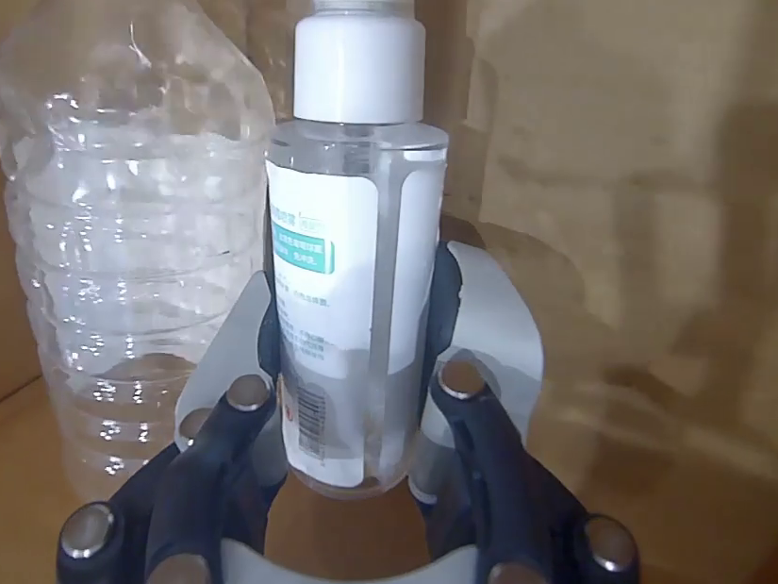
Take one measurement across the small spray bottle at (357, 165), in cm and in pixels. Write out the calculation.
True size ≈ 3.5 cm
Edges: (267, 156), (443, 175)
Size in the image = √((443 - 267)² + (175 - 156)²) = 177 px
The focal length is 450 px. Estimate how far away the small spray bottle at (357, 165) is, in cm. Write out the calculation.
Distance from the camera = focal length × true size / size in the image = 450 × 3.5 / 177 = 8.9 cm
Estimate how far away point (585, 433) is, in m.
0.13
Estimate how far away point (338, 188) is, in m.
0.08
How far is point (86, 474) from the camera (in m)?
0.15
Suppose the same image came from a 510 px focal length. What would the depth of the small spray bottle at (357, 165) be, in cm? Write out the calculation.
Distance from the camera = focal length × true size / size in the image = 510 × 3.5 / 177 = 10.1 cm
